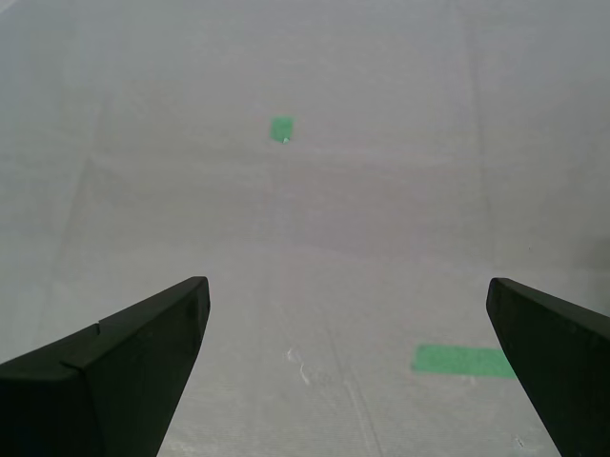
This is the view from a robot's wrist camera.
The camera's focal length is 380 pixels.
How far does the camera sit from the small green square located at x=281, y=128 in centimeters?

32.2 cm

